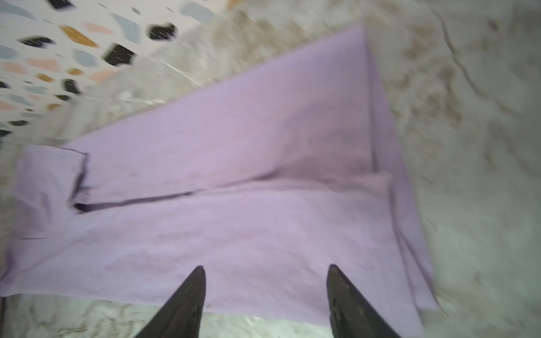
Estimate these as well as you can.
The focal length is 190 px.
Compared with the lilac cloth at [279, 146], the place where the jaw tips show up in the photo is lower.
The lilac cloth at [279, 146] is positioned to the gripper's right.
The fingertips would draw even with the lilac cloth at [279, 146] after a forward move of 12 cm.
